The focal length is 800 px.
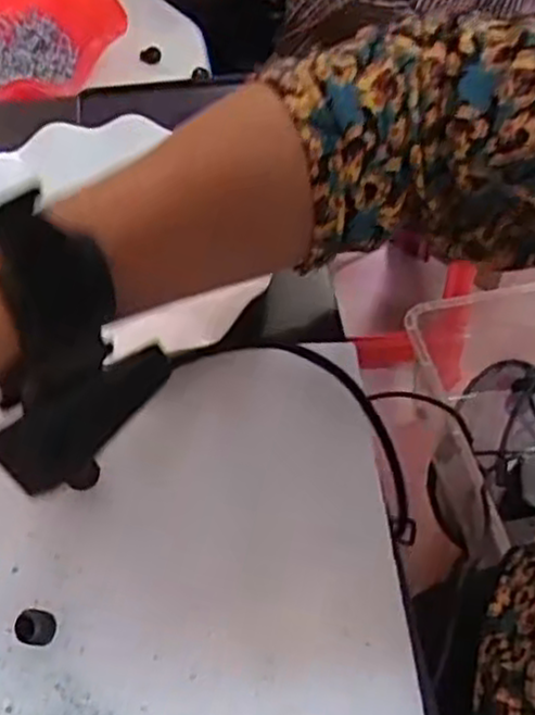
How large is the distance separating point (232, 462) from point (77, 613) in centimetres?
9.3

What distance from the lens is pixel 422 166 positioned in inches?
12.84

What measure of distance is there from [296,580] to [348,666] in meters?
0.040

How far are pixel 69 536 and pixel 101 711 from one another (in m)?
0.074

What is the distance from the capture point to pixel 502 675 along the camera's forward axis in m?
0.444

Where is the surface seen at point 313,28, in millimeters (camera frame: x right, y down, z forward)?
(45, -328, 818)

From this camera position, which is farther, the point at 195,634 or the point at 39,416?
the point at 195,634

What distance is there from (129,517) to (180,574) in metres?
0.035

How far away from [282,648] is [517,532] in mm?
512

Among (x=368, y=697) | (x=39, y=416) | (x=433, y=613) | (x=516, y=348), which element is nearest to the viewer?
(x=39, y=416)

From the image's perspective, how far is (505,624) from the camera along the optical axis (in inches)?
18.73

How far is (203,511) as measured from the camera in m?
0.349

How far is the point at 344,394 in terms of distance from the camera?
1.227 feet

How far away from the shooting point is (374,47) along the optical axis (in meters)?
0.322

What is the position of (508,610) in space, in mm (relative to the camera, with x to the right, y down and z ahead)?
(143, 151, 486)

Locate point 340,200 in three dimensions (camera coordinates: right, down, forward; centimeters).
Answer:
(2.9, -6.2, 32.4)

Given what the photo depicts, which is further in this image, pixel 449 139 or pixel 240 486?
pixel 240 486

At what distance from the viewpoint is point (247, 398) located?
37.4 centimetres

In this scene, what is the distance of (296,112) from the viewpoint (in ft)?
1.006

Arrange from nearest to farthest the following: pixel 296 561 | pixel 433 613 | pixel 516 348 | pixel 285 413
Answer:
pixel 296 561 < pixel 285 413 < pixel 433 613 < pixel 516 348

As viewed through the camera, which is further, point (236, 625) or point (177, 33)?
point (177, 33)

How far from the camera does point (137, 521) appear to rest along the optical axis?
0.346 meters

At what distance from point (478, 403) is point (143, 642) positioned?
689 mm
